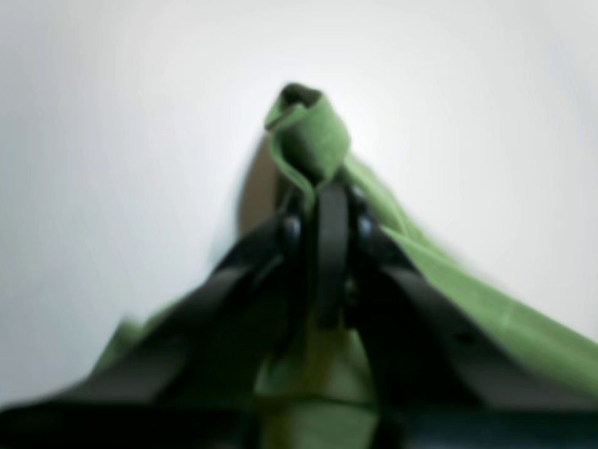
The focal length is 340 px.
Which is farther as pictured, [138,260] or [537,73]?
[537,73]

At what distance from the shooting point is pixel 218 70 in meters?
0.182

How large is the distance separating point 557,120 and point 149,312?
26.8 cm

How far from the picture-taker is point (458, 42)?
0.210m

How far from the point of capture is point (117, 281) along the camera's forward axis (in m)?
0.158

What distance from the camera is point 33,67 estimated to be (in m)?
0.166

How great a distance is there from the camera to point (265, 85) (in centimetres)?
18.5

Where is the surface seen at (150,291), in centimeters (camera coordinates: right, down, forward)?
(-6.8, 3.1, 15.9)

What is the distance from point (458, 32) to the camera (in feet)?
0.694

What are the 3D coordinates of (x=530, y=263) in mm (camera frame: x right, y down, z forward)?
(138, 23, 194)

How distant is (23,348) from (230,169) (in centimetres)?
11.8

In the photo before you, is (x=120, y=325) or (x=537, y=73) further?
(x=537, y=73)

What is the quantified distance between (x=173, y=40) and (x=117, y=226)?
0.329ft

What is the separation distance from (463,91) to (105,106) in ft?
0.660

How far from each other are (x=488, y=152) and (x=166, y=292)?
19.8 centimetres

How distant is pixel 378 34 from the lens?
20.2 centimetres

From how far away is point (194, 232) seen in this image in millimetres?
167

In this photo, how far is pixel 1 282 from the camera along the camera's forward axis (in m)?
0.150

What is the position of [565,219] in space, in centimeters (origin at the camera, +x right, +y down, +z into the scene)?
(16.8, -0.3, 20.3)

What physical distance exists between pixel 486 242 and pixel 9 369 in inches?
9.48
